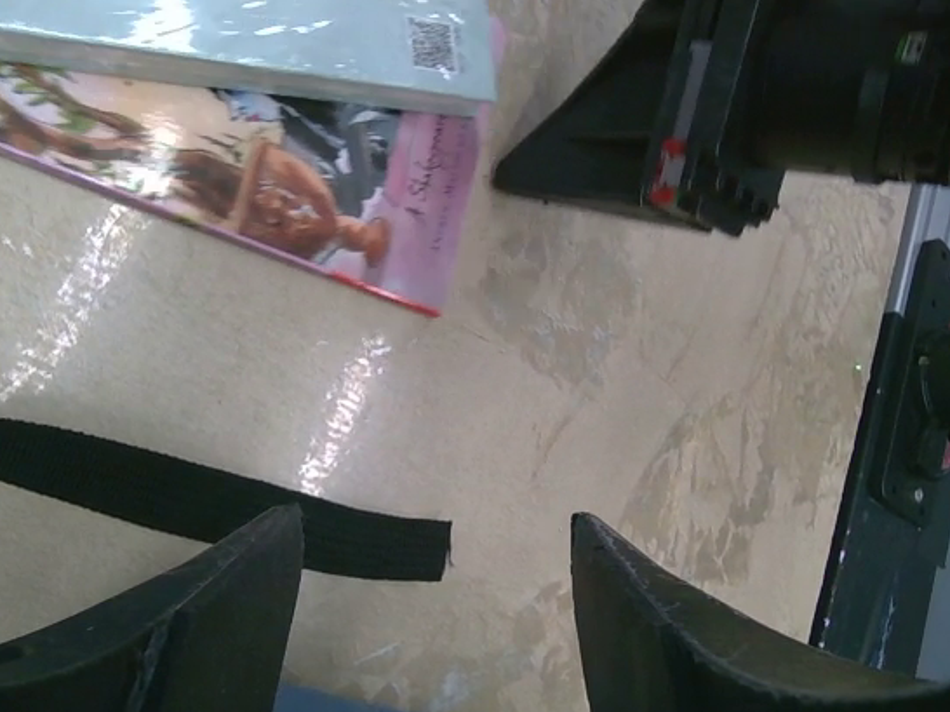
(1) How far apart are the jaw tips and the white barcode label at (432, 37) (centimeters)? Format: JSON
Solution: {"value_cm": 19.3}
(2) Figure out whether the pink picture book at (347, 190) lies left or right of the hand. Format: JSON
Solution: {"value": "left"}
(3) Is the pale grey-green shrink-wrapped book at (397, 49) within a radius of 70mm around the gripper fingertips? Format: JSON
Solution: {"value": false}
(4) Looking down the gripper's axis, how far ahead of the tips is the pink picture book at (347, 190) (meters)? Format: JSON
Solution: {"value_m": 0.149}
